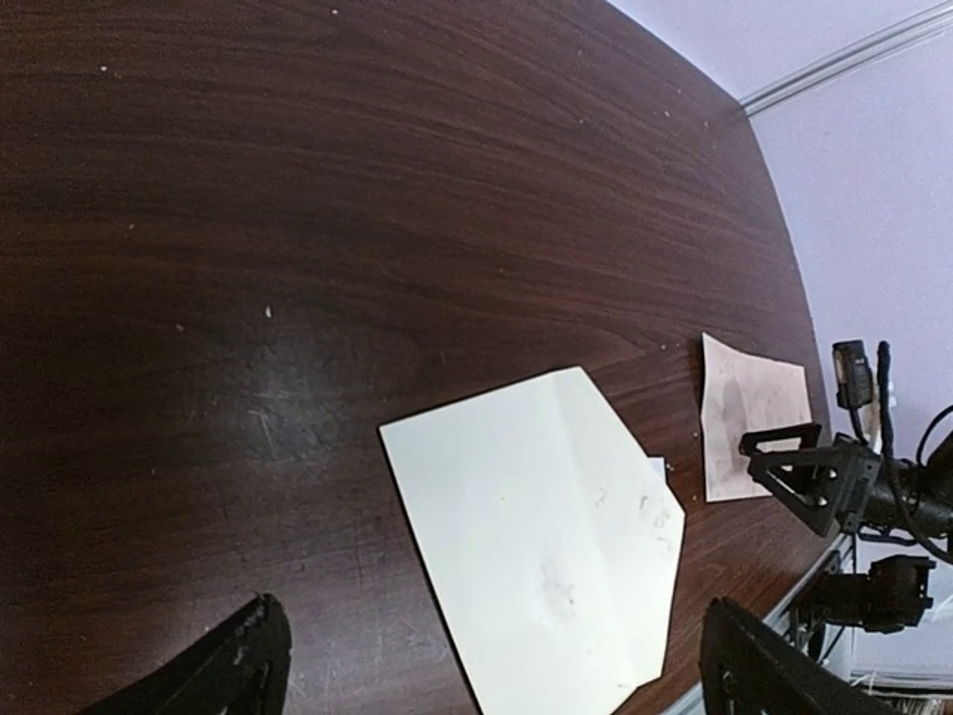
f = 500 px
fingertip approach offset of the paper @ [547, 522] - 14 centimetres
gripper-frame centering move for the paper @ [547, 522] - Right: 3 centimetres / down: 10 centimetres
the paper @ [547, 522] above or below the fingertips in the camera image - Above
